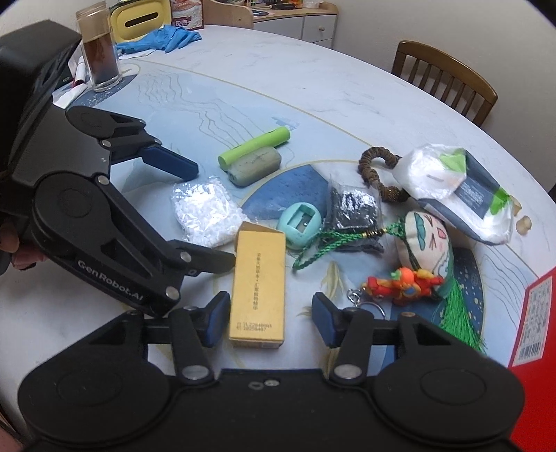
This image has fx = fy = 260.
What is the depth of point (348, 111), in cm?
32.1
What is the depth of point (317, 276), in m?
0.191
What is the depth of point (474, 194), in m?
0.170
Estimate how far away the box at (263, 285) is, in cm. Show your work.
Physical size ~ 3.0 cm
Endpoints: (233, 285), (284, 285)
Size in pixels = 284 - 233 = 51 px
Depth = focal length * physical size / size in pixels = 260 * 3.0 / 51 = 15.3 cm
